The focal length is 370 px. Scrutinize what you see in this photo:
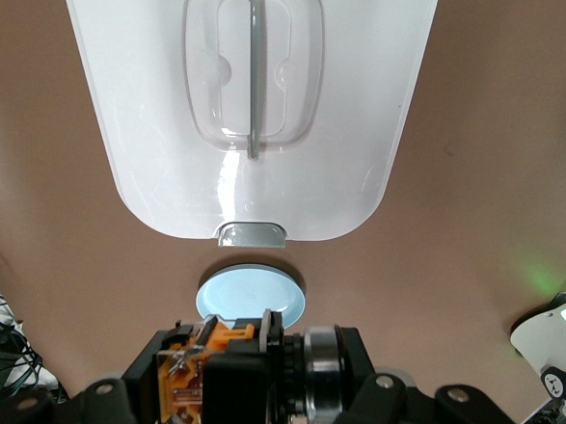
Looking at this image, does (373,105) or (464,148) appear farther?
(464,148)

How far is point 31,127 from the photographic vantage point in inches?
17.54

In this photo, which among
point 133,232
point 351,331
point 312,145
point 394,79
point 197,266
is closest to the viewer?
point 351,331

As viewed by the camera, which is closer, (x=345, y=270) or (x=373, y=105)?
(x=373, y=105)

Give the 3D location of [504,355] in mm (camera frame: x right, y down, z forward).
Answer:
(490, 317, 825)

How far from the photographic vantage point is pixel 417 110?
0.451 meters

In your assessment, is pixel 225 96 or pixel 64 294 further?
pixel 64 294

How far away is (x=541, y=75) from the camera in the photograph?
16.92 inches

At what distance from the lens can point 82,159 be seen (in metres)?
0.476

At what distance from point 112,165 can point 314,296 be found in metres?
0.455

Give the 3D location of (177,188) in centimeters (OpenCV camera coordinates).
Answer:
(-9.2, -2.1, 32.5)

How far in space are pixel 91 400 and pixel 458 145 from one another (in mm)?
494

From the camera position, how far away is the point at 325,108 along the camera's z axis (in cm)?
28.6

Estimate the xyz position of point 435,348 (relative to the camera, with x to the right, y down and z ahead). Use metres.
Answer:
(0.325, 0.291, 0.797)

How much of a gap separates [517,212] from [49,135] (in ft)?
2.161

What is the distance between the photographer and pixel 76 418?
10.4cm

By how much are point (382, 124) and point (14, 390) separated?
38.48 inches

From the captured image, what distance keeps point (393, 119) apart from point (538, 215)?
1.365ft

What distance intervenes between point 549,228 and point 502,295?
165mm

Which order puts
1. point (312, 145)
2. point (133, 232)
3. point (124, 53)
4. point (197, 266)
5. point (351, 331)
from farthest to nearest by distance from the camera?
point (197, 266) > point (133, 232) > point (312, 145) > point (124, 53) > point (351, 331)

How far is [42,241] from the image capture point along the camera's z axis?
564 mm

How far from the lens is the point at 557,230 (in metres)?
0.590

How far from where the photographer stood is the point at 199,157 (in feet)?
1.008
